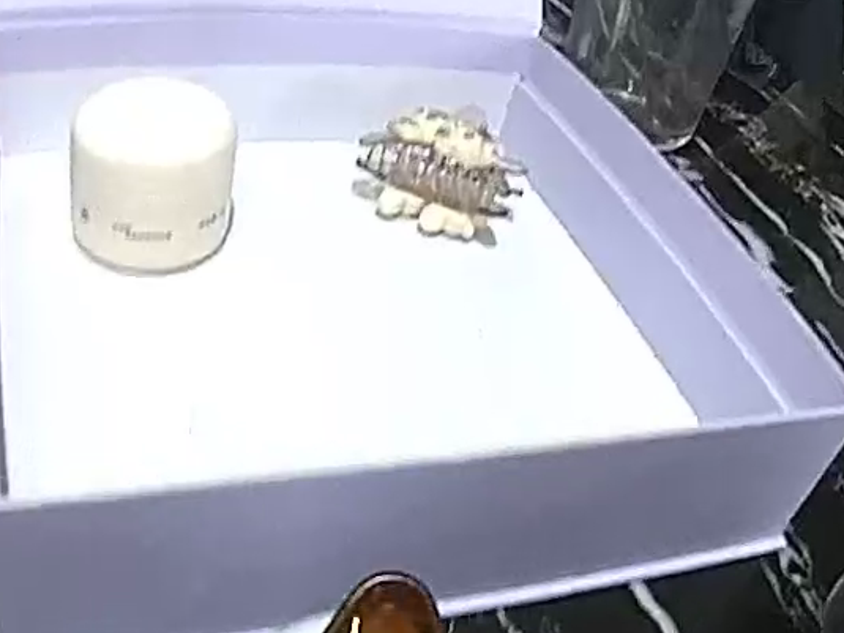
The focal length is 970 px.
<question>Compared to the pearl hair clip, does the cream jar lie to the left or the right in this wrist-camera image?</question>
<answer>left</answer>
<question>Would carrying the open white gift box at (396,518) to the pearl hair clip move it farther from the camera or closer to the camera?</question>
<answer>farther</answer>
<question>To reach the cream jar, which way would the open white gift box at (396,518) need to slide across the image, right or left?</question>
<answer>left</answer>
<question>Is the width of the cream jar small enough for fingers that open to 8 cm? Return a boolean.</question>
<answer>true</answer>
